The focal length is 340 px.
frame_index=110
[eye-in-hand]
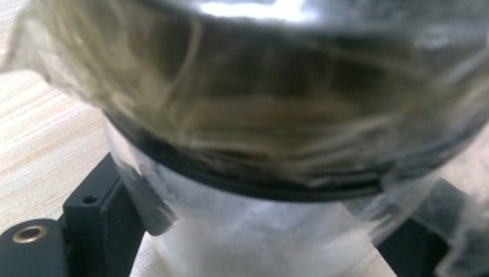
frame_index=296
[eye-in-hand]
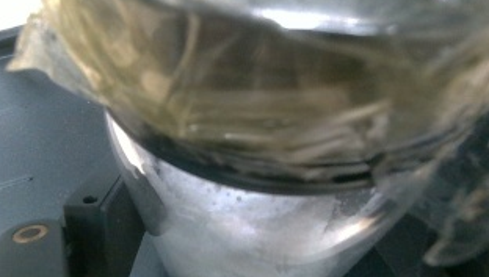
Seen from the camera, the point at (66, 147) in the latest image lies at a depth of 16.5 centimetres.
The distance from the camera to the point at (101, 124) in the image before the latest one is 16.9 centimetres.
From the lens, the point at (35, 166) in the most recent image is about 15.7 centimetres away.
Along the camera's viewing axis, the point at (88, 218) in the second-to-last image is 6.3 centimetres out.
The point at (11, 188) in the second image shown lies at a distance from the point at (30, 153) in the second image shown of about 2.0 centimetres.
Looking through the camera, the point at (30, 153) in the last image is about 16.1 centimetres away.
